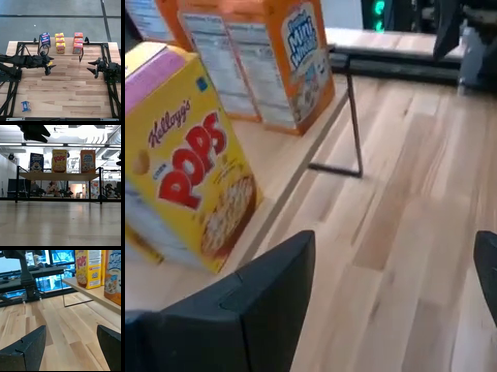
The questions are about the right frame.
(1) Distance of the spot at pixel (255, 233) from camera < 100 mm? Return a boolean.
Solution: false
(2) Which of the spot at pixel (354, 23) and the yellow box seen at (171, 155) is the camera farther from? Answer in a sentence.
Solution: In this photo, of the spot at pixel (354, 23) and the yellow box seen at (171, 155), the more distant one is the spot at pixel (354, 23).
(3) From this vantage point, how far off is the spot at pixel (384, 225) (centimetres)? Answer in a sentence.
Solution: The range from the camera to the spot at pixel (384, 225) is 40.9 cm.
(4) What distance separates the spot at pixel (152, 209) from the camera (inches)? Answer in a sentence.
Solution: The z-distance from the camera to the spot at pixel (152, 209) is 7.3 in.
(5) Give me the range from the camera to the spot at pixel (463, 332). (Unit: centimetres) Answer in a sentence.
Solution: The estimated depth of the spot at pixel (463, 332) from the camera is 30.7 cm.
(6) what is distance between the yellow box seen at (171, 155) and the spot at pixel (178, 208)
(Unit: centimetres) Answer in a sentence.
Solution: The distance of the yellow box seen at (171, 155) from the spot at pixel (178, 208) is about 3.0 cm.
